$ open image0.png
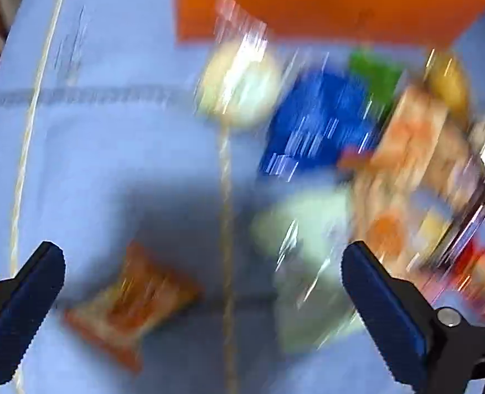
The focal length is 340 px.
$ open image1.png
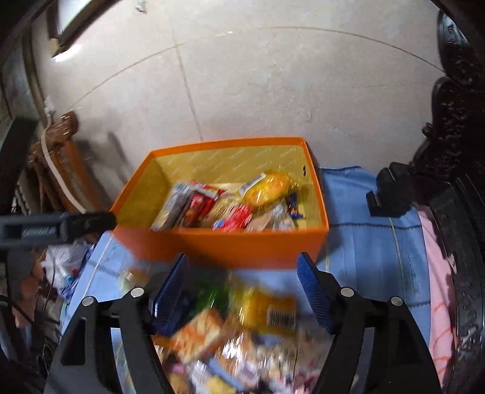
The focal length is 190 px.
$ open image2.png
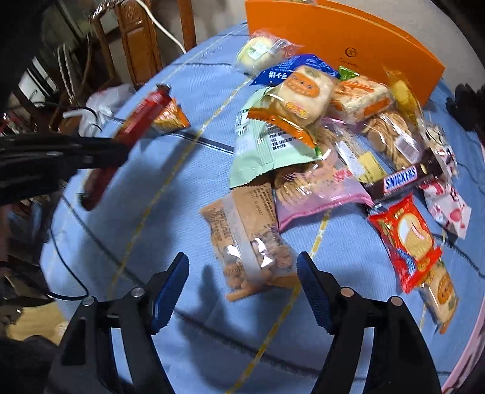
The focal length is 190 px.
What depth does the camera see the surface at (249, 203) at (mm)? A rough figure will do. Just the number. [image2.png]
141

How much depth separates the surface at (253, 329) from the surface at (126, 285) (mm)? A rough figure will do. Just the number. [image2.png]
22

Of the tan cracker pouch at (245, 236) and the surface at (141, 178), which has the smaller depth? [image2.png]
tan cracker pouch at (245, 236)

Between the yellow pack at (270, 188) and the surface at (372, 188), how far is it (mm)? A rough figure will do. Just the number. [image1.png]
255

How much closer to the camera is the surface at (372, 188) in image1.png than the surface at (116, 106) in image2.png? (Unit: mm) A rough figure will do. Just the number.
140

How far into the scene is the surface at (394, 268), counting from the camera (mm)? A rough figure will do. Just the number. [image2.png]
126

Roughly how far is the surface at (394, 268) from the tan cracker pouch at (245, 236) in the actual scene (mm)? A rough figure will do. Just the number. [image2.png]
144

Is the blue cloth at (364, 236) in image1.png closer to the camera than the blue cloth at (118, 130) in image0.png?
No

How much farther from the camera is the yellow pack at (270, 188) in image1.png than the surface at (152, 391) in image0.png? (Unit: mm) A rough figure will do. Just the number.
86

